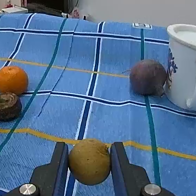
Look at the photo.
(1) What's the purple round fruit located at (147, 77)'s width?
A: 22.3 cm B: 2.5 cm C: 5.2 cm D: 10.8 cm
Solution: C
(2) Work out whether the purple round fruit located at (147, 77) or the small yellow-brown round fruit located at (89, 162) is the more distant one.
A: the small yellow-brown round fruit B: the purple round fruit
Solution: B
